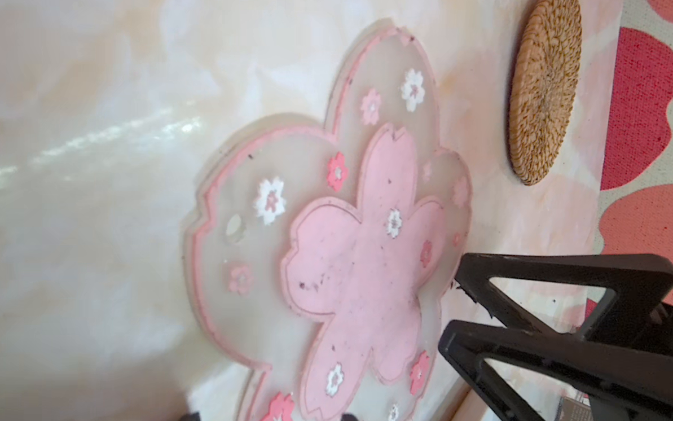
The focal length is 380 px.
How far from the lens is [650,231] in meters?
0.543

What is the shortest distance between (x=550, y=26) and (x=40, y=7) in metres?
0.249

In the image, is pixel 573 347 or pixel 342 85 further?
pixel 573 347

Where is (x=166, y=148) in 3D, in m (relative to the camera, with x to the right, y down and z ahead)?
(-0.036, -0.012, 0.076)

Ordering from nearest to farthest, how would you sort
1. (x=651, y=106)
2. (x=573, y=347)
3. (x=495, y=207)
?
(x=573, y=347) < (x=495, y=207) < (x=651, y=106)

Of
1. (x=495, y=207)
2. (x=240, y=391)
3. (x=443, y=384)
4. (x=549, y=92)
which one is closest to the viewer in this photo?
(x=240, y=391)

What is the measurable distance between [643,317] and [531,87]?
0.387 ft

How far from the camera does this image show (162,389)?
3.25 inches

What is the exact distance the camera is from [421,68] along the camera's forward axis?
150mm

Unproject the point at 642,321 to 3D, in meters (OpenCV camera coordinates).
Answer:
(0.127, 0.045, 0.186)

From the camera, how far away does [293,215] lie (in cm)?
10.8

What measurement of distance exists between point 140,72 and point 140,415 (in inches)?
2.76

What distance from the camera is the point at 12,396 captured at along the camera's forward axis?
5.9 cm

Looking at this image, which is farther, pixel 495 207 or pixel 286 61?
pixel 495 207

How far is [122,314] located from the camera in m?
0.073

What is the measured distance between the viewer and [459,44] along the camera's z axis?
17.2 cm

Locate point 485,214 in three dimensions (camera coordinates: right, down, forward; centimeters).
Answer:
(7.9, 0.2, 22.6)

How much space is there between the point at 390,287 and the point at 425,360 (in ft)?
0.192

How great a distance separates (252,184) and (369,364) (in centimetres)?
9.2

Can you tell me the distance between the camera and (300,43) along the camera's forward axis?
3.99 inches

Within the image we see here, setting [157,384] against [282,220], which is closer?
[157,384]

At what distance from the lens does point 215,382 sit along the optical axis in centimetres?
9.5

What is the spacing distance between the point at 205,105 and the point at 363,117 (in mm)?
59
